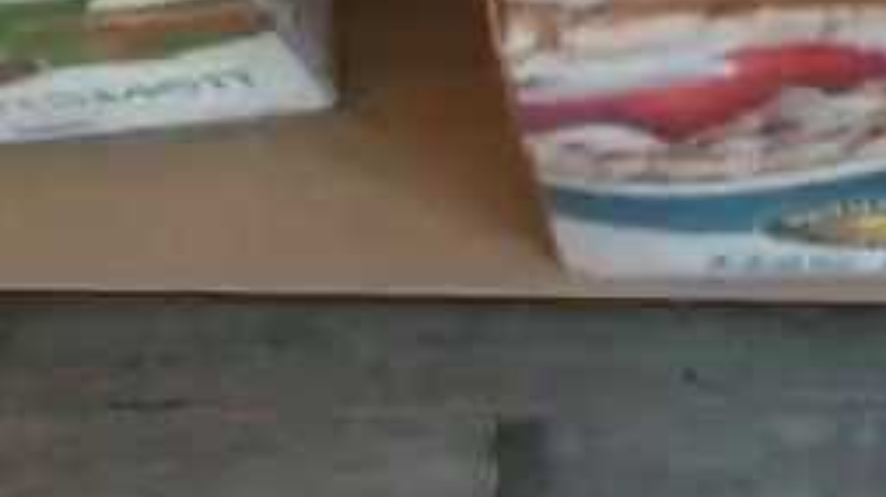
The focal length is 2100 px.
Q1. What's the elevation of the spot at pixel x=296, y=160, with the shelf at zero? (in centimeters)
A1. 0.0cm.

